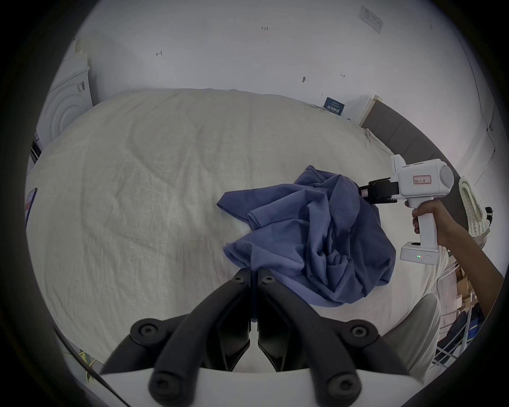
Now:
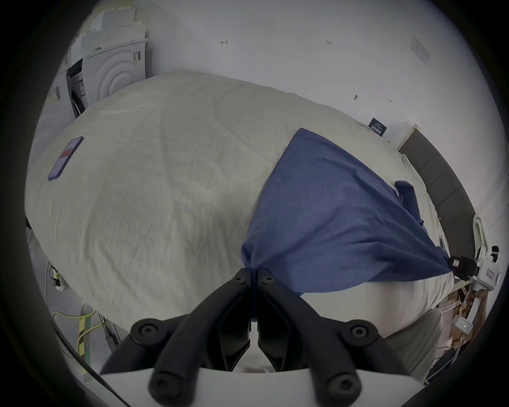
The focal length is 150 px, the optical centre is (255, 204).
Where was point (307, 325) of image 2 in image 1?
on the gripper
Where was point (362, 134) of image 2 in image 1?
[313, 116]
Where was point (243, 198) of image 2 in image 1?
[133, 233]
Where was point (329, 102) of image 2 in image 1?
[275, 90]
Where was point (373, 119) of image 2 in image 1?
[328, 99]
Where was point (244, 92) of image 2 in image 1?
[172, 103]
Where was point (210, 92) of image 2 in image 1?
[137, 112]
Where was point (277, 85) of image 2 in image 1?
[217, 85]
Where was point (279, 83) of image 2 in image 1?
[218, 82]
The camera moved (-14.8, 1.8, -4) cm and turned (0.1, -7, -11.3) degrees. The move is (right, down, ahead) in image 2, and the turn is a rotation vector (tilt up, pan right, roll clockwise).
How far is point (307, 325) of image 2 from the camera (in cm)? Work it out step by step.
Same point in image 1: it moves with the camera, so can't triangulate
Depth: about 4.7 cm
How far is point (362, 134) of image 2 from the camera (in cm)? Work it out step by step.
Same point in image 1: (313, 116)
Lens distortion: too large to triangulate
Depth: about 64.8 cm
